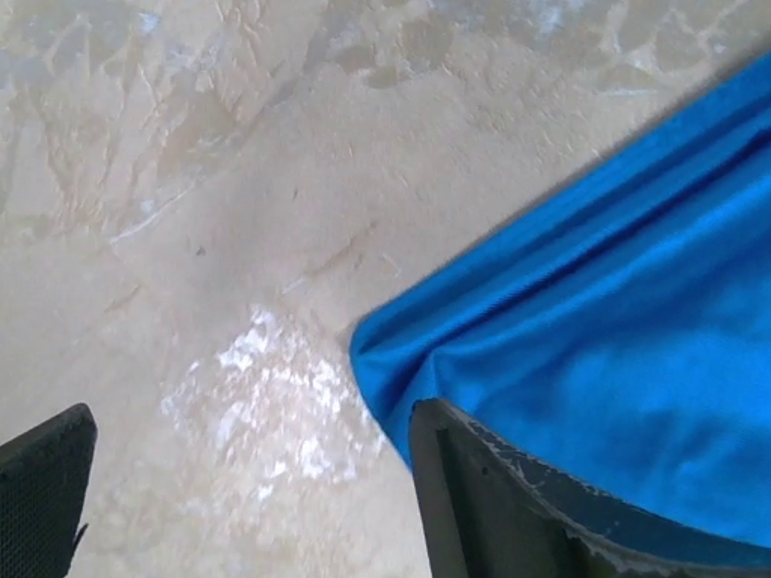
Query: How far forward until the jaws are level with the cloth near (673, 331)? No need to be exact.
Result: Something like 7 centimetres.
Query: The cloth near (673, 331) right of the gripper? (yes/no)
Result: Yes.
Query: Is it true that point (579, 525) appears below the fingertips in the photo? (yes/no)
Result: Yes.
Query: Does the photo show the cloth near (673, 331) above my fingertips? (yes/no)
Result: Yes.
